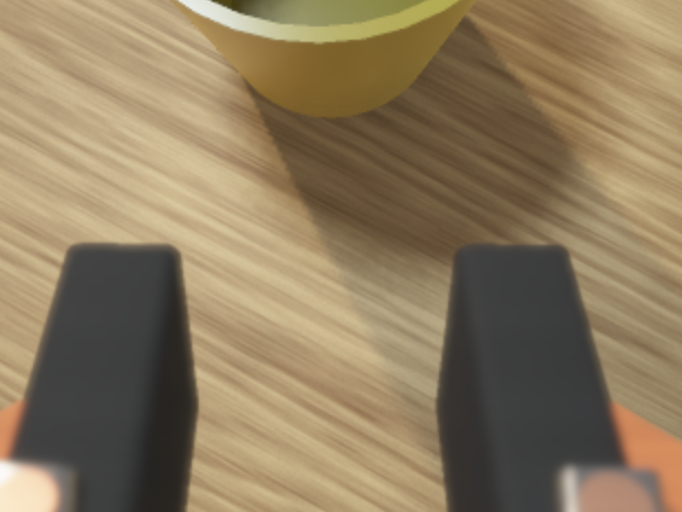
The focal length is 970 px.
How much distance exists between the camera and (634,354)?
0.857ft

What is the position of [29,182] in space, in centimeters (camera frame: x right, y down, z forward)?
(-8.7, -2.1, 26.9)

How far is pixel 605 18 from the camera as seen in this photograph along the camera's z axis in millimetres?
273

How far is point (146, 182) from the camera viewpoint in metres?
0.268

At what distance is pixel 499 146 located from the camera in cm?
26.9

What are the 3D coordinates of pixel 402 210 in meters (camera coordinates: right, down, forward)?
(0.017, -0.013, 0.267)

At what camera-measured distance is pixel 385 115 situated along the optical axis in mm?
270

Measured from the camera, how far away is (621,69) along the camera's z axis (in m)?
0.271

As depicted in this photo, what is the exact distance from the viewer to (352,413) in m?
0.260

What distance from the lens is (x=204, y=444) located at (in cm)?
25.9

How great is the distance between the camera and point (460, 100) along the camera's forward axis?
0.887 feet
